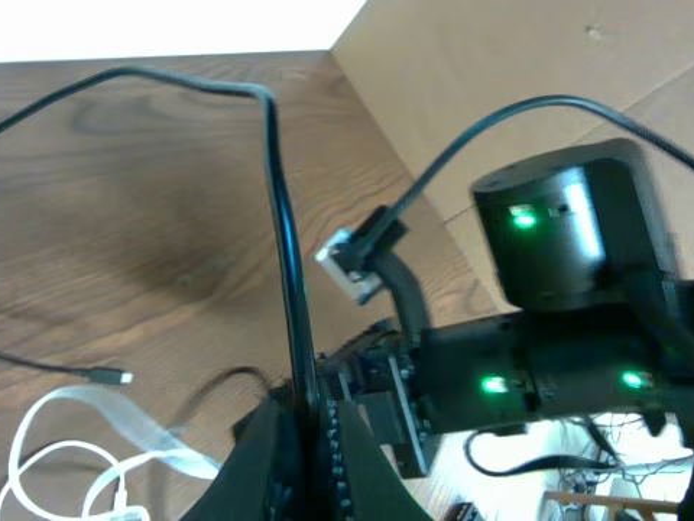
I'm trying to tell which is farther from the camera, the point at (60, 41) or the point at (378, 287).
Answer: The point at (60, 41)
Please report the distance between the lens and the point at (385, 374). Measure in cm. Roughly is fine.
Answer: 23 centimetres
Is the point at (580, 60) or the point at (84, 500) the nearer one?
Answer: The point at (84, 500)
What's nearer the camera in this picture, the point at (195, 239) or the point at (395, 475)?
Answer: The point at (395, 475)
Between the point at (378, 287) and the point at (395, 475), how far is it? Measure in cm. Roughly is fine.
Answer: 19 centimetres
